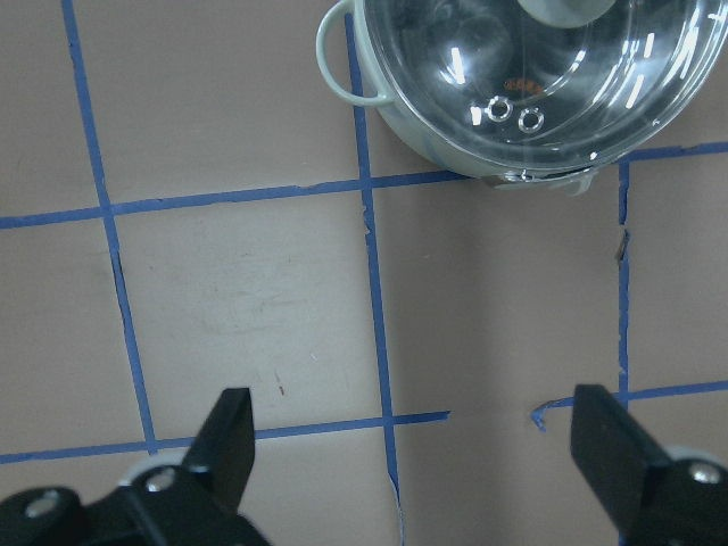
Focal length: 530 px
What translation, sideways and vertical only, points the jaws at the pot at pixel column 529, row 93 in inches? Count right and down as positive. -> [+4.3, -4.9]
Along the gripper's axis, how far is the pot ahead of the jaws in inches? -> 12.2
